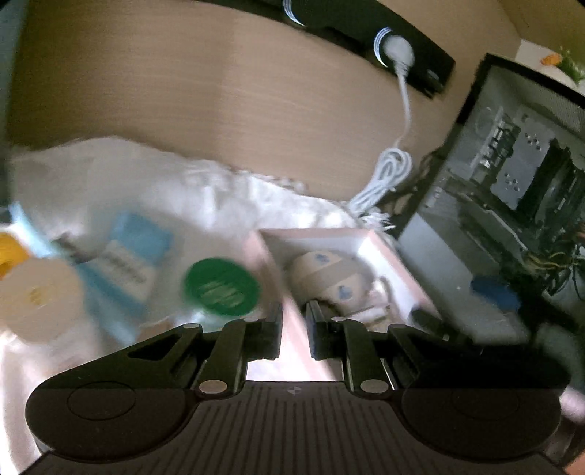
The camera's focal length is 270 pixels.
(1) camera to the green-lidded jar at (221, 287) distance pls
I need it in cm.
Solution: It's roughly 21.1 cm from the lens.
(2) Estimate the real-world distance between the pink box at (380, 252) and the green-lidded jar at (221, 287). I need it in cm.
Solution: The distance is about 26.3 cm.
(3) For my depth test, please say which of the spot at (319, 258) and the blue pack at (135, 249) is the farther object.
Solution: the spot at (319, 258)
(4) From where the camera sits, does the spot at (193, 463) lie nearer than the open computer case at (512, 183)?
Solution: Yes.
